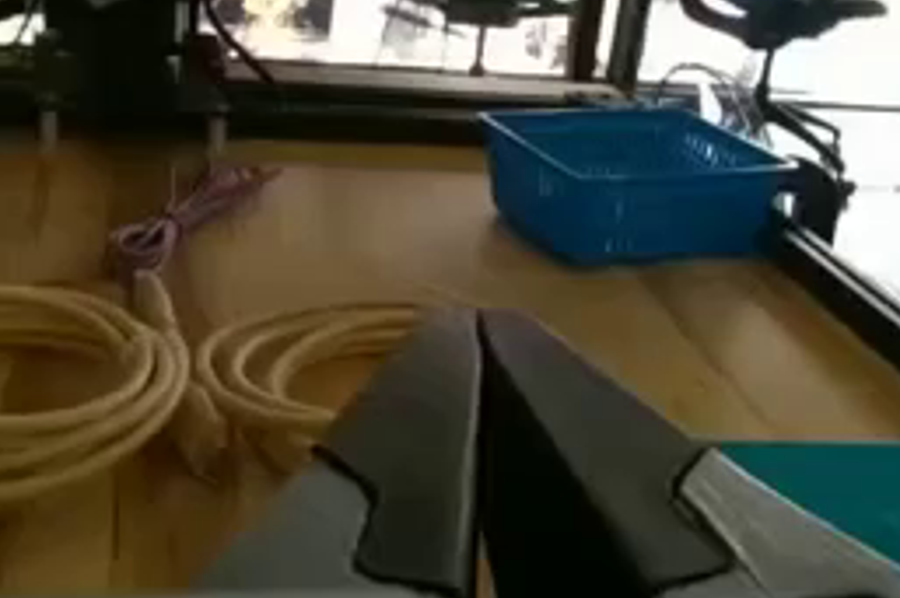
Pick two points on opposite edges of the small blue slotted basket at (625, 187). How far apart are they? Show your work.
Actual span ≈ 16.3 cm
Edges: (492, 187), (779, 187)
Apparent span = 779 - 492 = 287 px
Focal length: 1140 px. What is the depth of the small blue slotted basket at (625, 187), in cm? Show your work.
Depth = focal length · actual span / apparent span = 1140 · 16.3 / 287 = 64.7 cm
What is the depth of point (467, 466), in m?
0.072
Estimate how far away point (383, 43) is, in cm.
347.5
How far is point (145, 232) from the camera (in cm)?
56.8
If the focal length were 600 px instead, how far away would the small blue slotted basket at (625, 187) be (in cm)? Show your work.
Depth = focal length · actual span / apparent span = 600 · 16.3 / 287 = 34.1 cm
